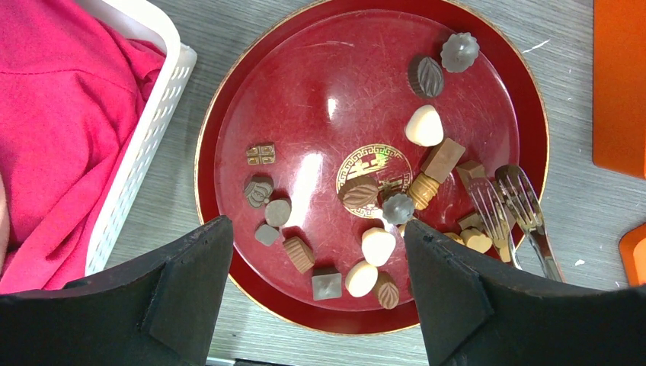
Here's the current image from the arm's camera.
If the white basket @ (146, 19) were dragged vertically to the bottom of the photo, would the bottom-left quarter contain it?
=> yes
If the photo were rotated 180 degrees, which side would the pink cloth @ (79, 72) end up on, left or right?
=> right
